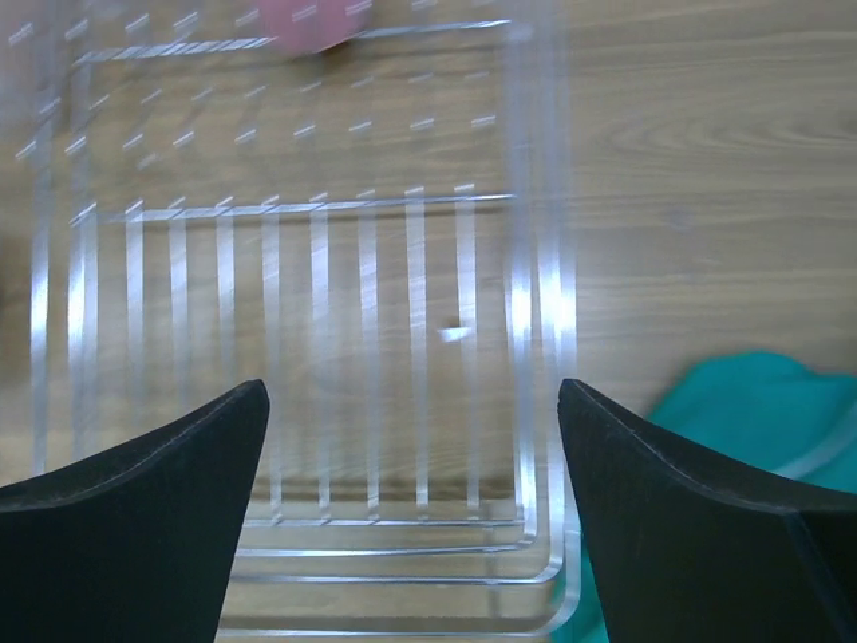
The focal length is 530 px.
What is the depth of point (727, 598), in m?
0.066
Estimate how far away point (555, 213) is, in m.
0.337
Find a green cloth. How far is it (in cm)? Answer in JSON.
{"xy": [778, 415], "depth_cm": 29.0}
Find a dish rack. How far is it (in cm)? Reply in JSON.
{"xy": [343, 217], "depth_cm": 34.8}
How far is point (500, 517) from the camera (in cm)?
33.1
